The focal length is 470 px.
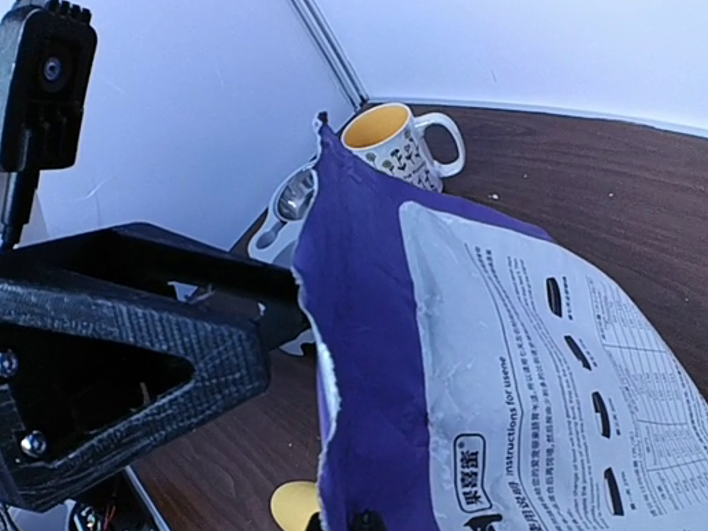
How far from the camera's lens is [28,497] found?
87 millimetres

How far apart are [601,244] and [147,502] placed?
578 mm

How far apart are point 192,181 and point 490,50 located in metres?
0.496

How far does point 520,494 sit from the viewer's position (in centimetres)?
12.8

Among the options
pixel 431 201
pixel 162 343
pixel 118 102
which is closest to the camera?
pixel 162 343

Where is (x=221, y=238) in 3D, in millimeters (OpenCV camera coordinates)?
(-223, -47, 763)

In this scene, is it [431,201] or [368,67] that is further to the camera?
[368,67]

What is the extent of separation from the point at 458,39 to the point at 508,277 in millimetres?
578

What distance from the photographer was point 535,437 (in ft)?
0.461

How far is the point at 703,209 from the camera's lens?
15.20 inches

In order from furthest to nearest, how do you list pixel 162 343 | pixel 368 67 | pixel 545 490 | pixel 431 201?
pixel 368 67, pixel 431 201, pixel 545 490, pixel 162 343

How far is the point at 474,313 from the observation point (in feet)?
0.503

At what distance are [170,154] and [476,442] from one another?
2.169 ft

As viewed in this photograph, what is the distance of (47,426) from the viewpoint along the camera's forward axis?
93mm

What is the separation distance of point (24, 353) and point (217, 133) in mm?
682

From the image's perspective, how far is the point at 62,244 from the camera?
0.122 meters

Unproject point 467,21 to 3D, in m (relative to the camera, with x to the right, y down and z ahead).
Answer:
(0.163, -0.349, 0.590)

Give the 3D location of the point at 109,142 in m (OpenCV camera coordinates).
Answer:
(-0.352, -0.181, 0.593)

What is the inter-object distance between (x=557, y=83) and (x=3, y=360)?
66.8 centimetres

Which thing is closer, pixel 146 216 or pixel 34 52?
pixel 34 52

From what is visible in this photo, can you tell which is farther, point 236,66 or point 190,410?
point 236,66

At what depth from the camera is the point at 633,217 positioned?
0.423 metres

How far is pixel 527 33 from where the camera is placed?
54.1 cm
